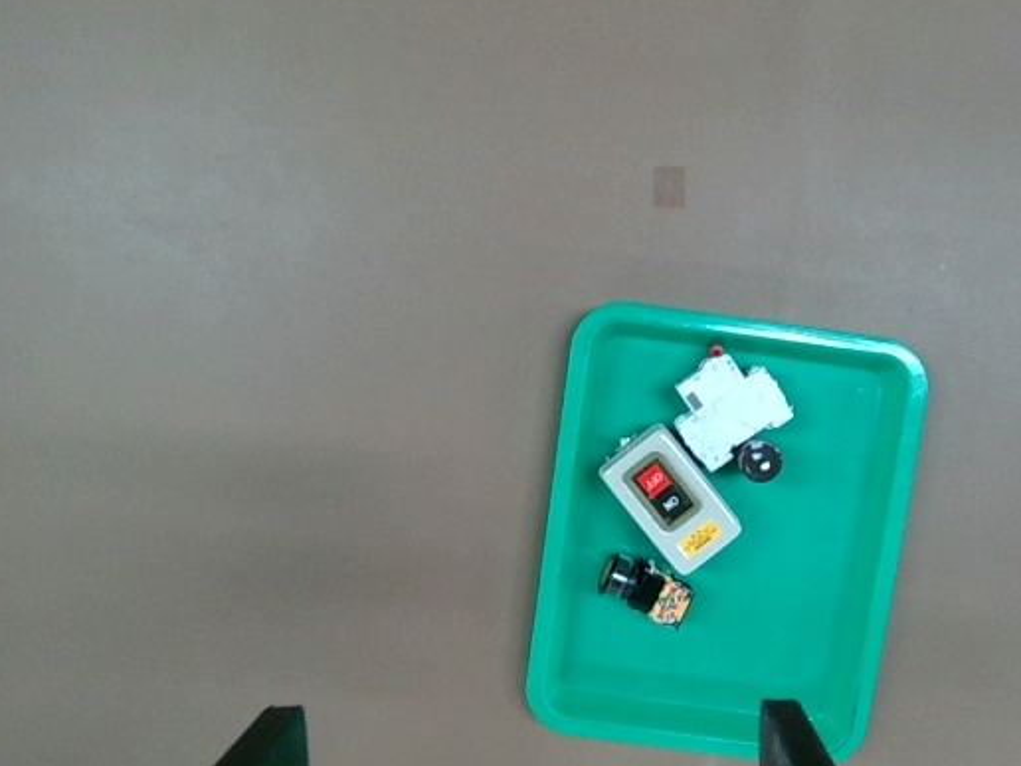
Q: What's the tray at column 788, row 616's width (cm)?
A: ~26.3 centimeters
Q: how far away is the tray at column 788, row 616 from the camera in this shot
(Unit: cm)
A: ~60.1 centimeters
